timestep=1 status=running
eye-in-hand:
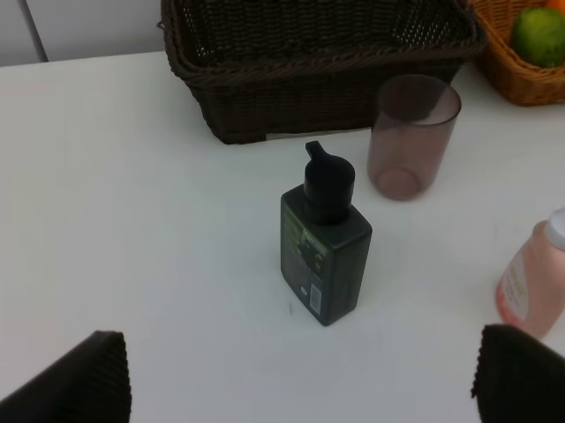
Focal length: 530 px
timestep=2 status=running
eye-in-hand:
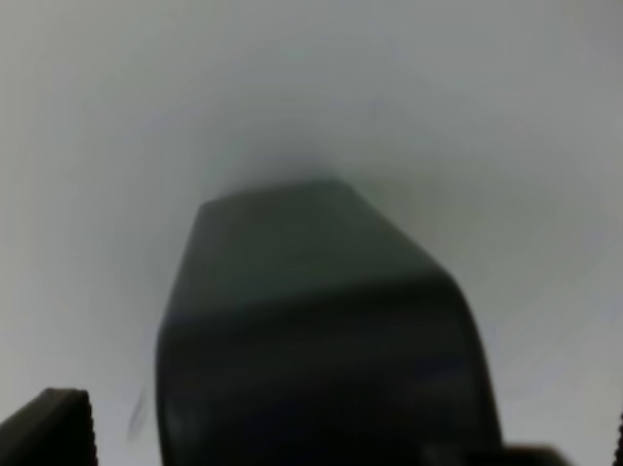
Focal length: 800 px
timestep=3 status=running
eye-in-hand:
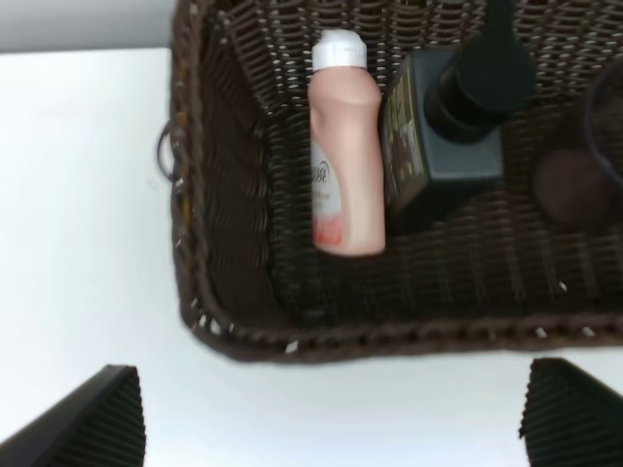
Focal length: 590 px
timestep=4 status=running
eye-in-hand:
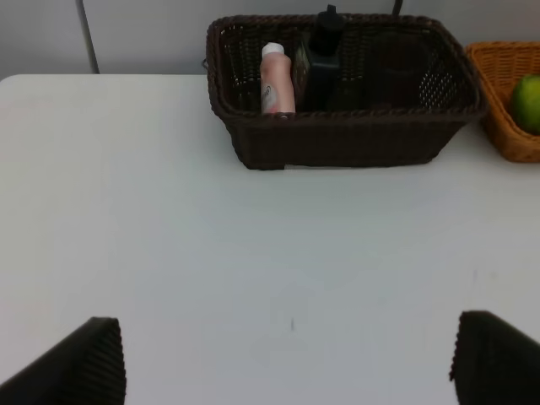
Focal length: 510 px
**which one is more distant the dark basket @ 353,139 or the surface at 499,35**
The surface at 499,35

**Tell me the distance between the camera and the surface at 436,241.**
54.9 cm

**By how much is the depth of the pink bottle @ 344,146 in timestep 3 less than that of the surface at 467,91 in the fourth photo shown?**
29.4 cm

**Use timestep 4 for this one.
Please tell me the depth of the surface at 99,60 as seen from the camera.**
68.2 cm

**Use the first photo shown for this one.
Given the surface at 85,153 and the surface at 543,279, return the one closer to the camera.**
The surface at 543,279

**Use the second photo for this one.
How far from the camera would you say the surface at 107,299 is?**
16.6 cm

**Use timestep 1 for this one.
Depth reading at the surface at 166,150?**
53.5 cm

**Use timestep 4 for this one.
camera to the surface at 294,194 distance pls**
57.4 cm

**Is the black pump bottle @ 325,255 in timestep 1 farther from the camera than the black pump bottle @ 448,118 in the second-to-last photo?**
Yes

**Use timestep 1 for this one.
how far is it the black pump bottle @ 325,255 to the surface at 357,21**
38.0 cm

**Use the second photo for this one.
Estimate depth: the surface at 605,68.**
16.6 cm

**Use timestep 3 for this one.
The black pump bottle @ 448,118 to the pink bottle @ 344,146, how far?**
6.3 cm

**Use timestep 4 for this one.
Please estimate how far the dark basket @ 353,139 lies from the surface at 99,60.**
36.3 cm

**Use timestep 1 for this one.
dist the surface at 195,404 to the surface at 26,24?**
47.6 cm

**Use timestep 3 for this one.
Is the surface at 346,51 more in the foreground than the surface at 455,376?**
Yes

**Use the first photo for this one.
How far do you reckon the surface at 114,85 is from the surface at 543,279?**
47.3 cm

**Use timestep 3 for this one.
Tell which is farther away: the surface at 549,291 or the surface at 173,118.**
The surface at 549,291

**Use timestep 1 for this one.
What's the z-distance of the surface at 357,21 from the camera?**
62.4 cm

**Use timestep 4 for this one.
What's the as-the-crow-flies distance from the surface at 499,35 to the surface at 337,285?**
44.5 cm

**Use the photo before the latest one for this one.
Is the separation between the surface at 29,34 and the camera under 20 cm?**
No

